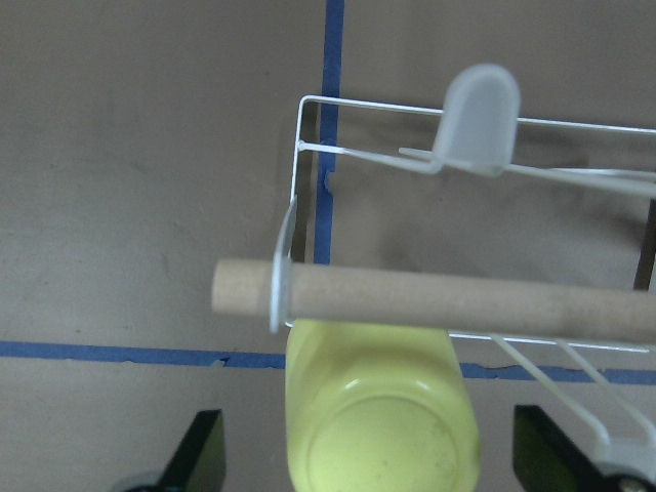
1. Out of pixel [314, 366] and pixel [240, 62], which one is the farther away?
Of the pair pixel [314, 366] and pixel [240, 62], the one farther out is pixel [240, 62].
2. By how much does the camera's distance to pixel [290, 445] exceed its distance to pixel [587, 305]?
The camera's distance to pixel [290, 445] is greater than its distance to pixel [587, 305] by 0.028 metres.
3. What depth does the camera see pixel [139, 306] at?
The camera is separated from pixel [139, 306] by 0.292 metres.
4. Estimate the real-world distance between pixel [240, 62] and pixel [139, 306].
The distance separating pixel [240, 62] and pixel [139, 306] is roughly 0.158 metres.
